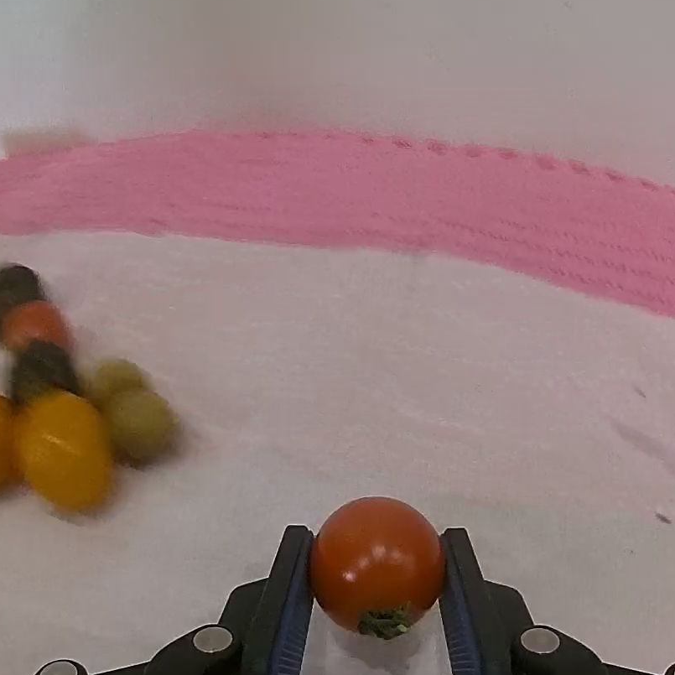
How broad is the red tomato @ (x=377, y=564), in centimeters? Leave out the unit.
2.9
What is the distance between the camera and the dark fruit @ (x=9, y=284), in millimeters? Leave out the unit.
208
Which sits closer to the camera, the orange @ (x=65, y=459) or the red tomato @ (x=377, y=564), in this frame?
red tomato
